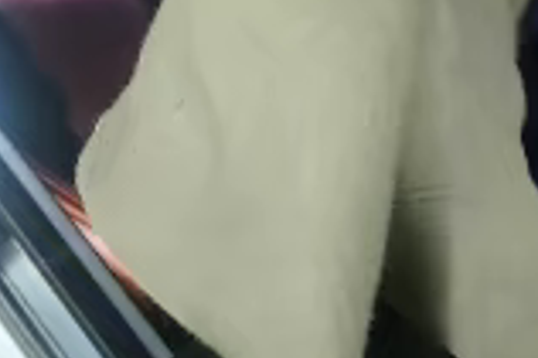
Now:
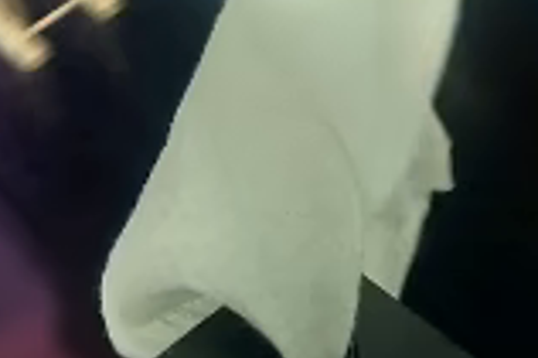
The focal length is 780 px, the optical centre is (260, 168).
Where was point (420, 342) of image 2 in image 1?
on the gripper
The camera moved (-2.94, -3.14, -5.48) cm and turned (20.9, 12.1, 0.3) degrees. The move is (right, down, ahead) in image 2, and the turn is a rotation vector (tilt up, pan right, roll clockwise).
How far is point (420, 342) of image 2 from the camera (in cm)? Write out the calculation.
Match in image 1: it moves with the camera, so can't triangulate
Depth ≈ 12.7 cm
